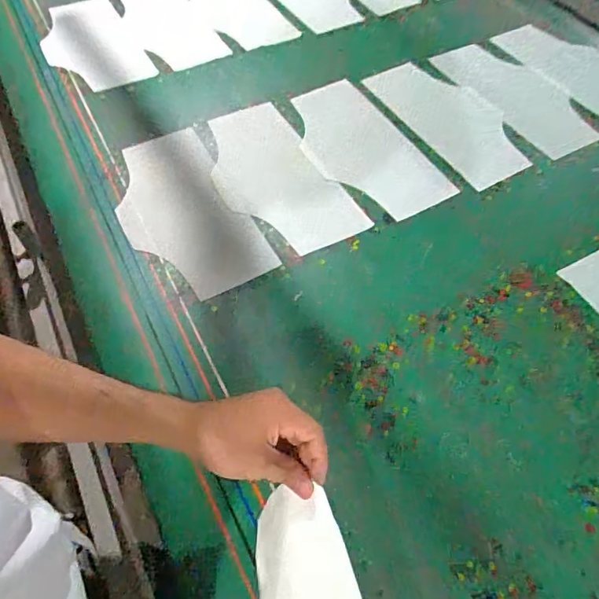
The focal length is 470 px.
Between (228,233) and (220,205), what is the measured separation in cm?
5.7

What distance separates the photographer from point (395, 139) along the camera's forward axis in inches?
34.93

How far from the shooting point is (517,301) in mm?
656

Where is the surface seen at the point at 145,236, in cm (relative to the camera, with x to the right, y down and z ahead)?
(-23.2, -9.6, 70.7)

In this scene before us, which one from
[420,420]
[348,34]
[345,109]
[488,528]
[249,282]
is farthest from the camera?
[348,34]

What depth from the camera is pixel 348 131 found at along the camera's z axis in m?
0.894

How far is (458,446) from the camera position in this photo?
54.5cm

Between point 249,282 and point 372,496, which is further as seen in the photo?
point 249,282

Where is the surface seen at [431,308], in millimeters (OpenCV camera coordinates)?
(182, 12, 644)

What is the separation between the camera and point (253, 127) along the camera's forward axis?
848mm

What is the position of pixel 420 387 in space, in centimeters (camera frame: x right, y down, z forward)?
(15.3, 11.0, 58.8)

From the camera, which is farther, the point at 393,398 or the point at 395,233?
the point at 395,233

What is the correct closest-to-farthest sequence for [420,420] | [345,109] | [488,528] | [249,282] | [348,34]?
[488,528], [420,420], [249,282], [345,109], [348,34]

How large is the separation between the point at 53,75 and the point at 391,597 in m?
0.991

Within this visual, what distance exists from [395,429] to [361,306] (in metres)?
0.172

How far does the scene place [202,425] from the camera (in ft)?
1.351

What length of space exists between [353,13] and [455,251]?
844 mm

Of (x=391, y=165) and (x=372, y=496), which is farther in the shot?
(x=391, y=165)

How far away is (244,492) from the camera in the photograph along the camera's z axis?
51.1 centimetres

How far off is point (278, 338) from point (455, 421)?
242mm

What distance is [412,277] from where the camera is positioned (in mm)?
665

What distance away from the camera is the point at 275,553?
17.15 inches

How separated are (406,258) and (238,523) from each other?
0.415 meters
